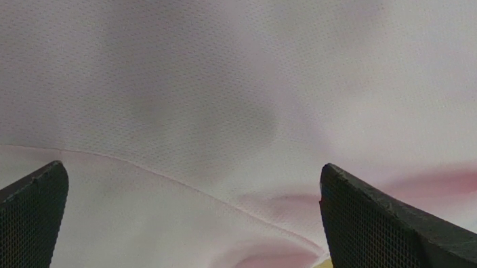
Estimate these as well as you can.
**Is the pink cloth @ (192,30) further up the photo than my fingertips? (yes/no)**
yes

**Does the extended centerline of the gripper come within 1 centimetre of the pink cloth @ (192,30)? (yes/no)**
no

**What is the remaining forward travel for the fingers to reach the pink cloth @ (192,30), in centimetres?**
4.4 centimetres

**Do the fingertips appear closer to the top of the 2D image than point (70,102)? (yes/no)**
no

